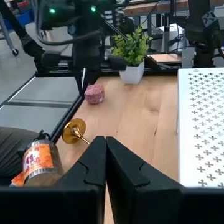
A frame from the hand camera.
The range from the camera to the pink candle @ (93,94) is 0.598 m.
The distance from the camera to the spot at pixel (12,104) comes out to 2.318 m.
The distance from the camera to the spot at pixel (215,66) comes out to 0.653 m.
